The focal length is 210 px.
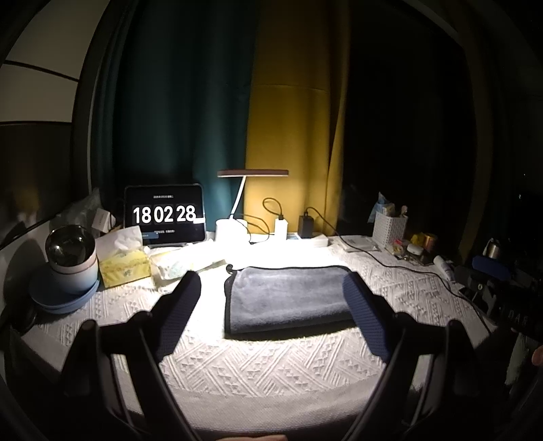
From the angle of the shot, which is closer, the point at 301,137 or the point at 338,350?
the point at 338,350

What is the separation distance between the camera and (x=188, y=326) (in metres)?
0.295

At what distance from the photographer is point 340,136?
56.4 cm

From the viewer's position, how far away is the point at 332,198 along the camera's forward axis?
0.668 m

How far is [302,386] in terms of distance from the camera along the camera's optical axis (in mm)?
208

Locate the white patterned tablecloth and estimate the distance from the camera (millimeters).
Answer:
[265,369], 235 millimeters

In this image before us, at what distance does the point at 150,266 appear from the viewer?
0.398 m

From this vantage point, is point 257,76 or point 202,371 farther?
point 257,76

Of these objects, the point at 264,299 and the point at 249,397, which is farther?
the point at 264,299

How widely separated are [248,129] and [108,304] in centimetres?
57.5

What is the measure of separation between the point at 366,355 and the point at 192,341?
27.6cm

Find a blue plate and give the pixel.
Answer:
(61, 304)

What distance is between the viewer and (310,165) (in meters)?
0.624

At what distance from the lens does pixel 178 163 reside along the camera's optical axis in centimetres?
59.0

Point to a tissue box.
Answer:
[124, 267]

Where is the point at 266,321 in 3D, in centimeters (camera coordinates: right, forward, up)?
(-0.7, 30.8, -16.4)

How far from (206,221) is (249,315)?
0.387 metres

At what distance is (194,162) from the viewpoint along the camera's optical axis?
0.594 meters

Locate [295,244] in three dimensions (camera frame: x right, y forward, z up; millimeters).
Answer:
(78, 634, -77)

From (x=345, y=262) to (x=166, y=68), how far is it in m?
0.804

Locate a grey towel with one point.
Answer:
(288, 297)

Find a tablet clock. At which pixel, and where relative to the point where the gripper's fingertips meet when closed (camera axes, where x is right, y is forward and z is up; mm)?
(164, 215), offset (-304, 417, 46)

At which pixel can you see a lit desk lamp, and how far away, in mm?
(231, 231), 588 mm
